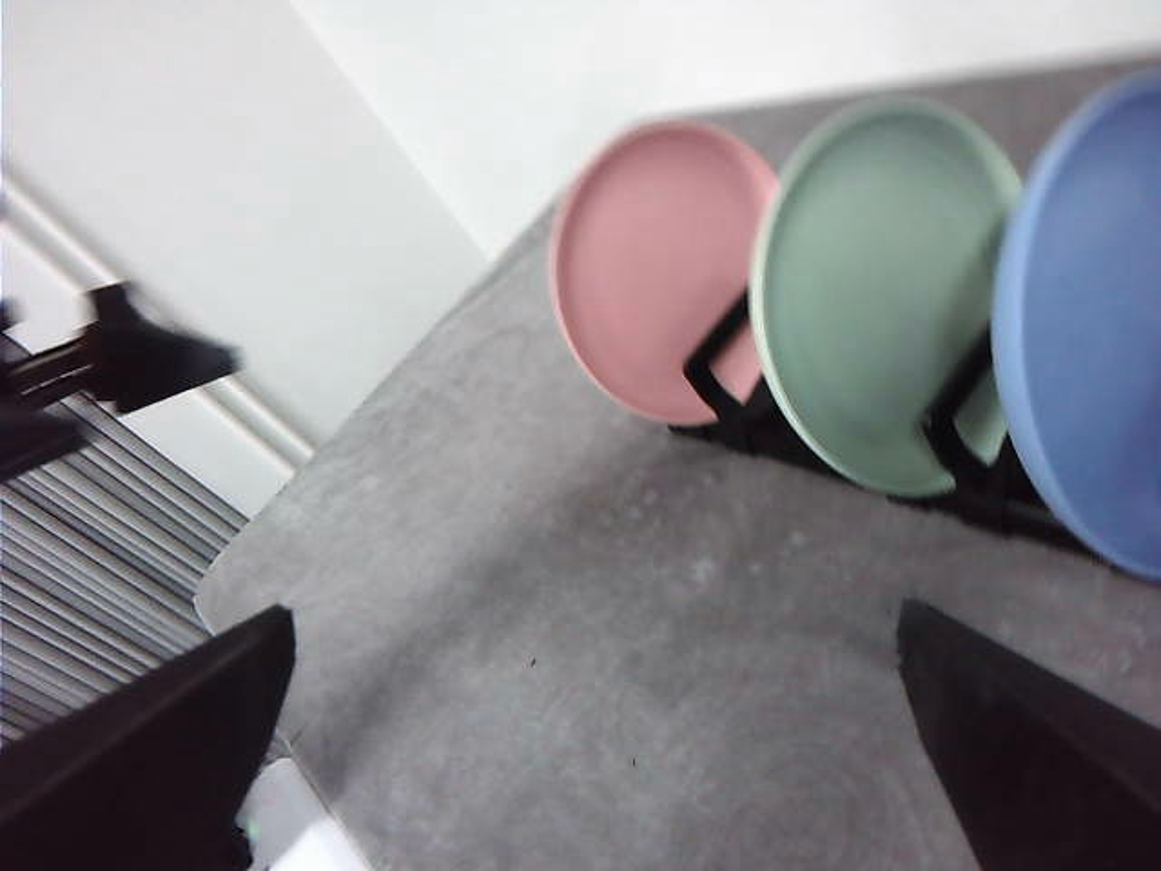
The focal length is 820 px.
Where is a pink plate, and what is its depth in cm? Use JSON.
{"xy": [655, 231], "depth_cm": 55.1}
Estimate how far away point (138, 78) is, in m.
1.305
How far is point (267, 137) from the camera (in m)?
1.443
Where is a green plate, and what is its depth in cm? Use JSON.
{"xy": [877, 245], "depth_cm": 42.1}
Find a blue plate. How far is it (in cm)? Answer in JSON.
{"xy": [1078, 282], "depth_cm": 32.7}
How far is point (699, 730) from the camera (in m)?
0.432
